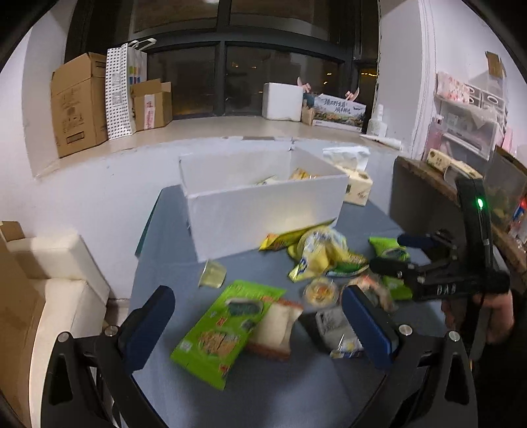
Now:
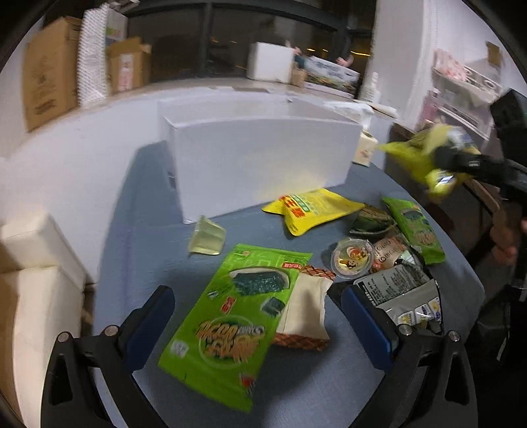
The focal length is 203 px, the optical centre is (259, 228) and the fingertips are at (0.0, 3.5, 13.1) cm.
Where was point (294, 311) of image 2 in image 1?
[265, 329]
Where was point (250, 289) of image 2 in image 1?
[237, 312]
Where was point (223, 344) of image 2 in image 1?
[213, 346]
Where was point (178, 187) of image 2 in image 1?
[192, 235]
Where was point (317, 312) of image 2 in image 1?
[282, 332]
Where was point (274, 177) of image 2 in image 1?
[271, 223]
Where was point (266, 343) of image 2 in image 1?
[240, 347]
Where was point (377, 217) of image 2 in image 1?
[352, 260]
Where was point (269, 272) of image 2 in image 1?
[251, 302]
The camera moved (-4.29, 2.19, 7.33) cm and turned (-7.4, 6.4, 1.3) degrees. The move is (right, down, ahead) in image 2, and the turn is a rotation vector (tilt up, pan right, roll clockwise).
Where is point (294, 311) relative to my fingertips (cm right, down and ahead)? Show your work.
Match in image 1: (265, 329)
Lens distortion: small
Without the rotation = (265, 329) rotated by (7.4, -6.4, -1.3) degrees = (244, 298)
Parallax in x = 244 − 294 = -50 px
Pixels from centre = 244 − 259 = -15 px
Depth = (focal length × move right − pixels from centre × move ahead) ÷ parallax = (203 × (-4.29) − (-15) × 7.33) ÷ (-50) = (-870.87 − (-109.95)) ÷ (-50) = -760.92 ÷ (-50) = 15.2 cm
Right of the camera ≈ 2.8 cm
Down from the camera ≈ 6.7 cm
Offset = (right, down, depth) − fingertips = (2.8, 6.7, 15.2) − (0.0, 3.5, 13.1) = (2.8, 3.2, 2.1) cm
Would closing now pinch that exact spot? no
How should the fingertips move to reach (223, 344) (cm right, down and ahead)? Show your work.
Match in image 1: (213, 346)
Lens distortion: too large to triangulate
Depth by eye ≈ 12.1 cm
Right of the camera ≈ -2.5 cm
Down from the camera ≈ 8.0 cm
Offset = (right, down, depth) − fingertips = (-2.5, 8.0, 12.1) − (0.0, 3.5, 13.1) = (-2.5, 4.5, -1.0) cm
Would closing now pinch that exact spot? no
